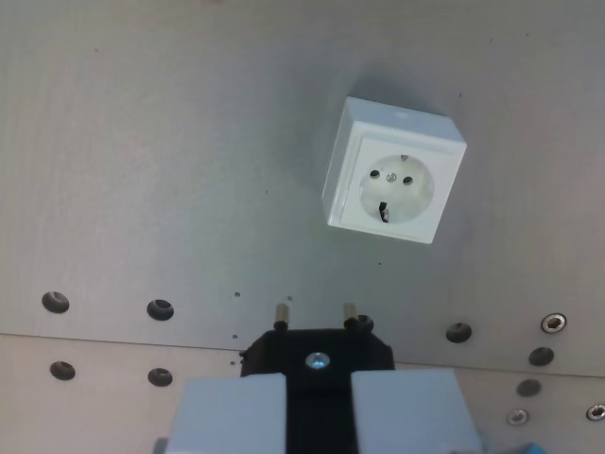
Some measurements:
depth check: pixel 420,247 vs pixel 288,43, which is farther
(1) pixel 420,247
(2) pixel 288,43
(1)
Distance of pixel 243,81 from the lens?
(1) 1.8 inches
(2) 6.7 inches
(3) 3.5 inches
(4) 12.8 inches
(4)
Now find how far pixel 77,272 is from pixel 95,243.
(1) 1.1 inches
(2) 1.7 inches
(1)
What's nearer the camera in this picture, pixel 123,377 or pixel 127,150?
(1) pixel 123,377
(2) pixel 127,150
(2)
